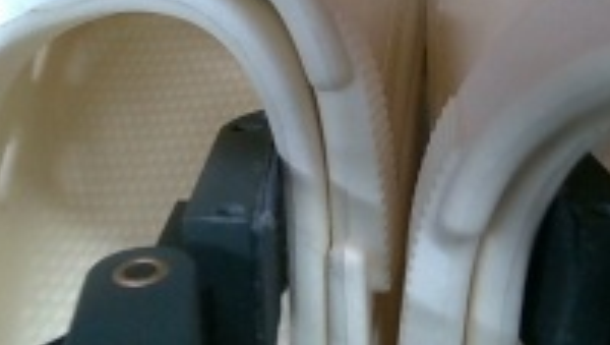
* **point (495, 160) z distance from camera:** 6.9 centimeters
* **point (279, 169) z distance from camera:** 8.8 centimeters
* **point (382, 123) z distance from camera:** 8.6 centimeters
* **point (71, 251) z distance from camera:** 15.8 centimeters
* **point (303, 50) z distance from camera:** 8.3 centimeters
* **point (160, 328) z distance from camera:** 6.4 centimeters
